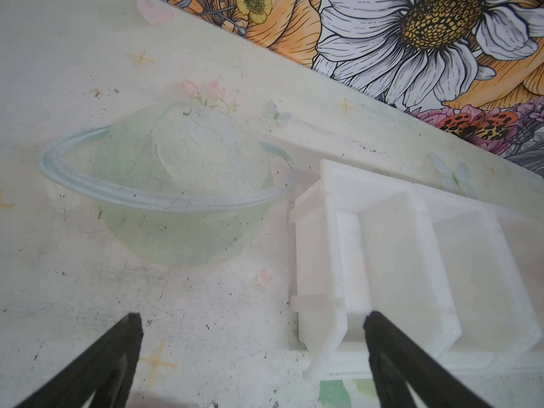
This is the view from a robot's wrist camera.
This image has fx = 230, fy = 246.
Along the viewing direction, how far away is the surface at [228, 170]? It's roughly 27.3 cm from the lens.
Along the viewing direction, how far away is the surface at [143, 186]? It's roughly 22.7 cm from the lens.
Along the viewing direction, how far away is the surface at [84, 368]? It's roughly 6.2 cm from the lens.
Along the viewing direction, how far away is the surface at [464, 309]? It's roughly 30.7 cm from the lens.
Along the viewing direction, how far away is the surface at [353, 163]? It's roughly 36.4 cm from the lens.
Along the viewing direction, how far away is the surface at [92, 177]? It's roughly 21.0 cm from the lens.
